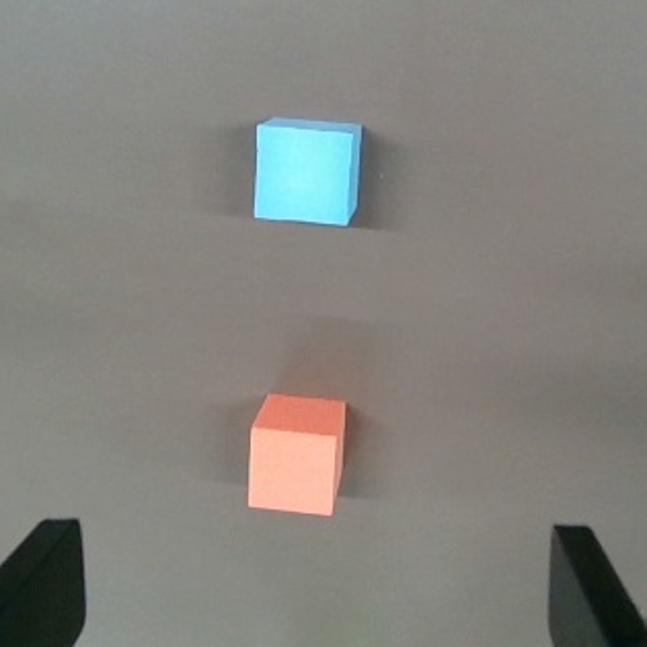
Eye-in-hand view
- Moving the blue block at x=305, y=183 toward the orange block at x=296, y=440: up or down, as seen in the picture?
- Down
- From what you can see, is the orange block at x=296, y=440 narrow enough to fit between fingers opened to 3.4 cm?
- No
- The blue block at x=305, y=183 narrower than 4 cm?
- No
